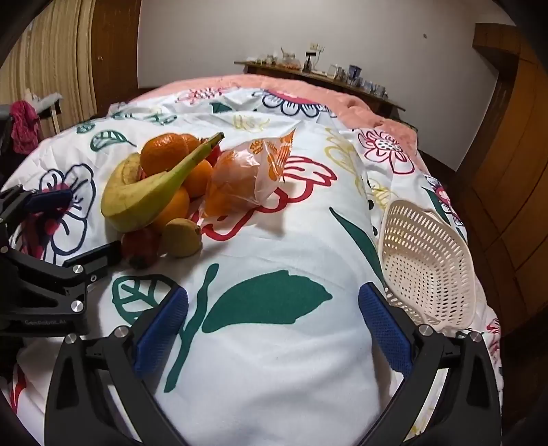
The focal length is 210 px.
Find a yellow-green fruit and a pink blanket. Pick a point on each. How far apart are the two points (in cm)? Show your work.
Yellow-green fruit: at (182, 237), depth ≈ 12.7 cm
Pink blanket: at (309, 91), depth ≈ 74.7 cm
Offset across the image ≈ 61.1 cm
Depth offset = 74.7 − 12.7 = 62.0 cm
Total distance = √(offset across the image² + depth offset²) = √(61.1² + 62.0²) = 87.0 cm
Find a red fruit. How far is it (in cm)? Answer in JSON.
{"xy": [140, 247], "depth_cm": 11.6}
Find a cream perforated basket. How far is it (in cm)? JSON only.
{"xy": [428, 261], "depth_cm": 26.2}
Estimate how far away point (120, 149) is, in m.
0.179
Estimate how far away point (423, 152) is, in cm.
239.6
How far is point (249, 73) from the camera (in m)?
2.183
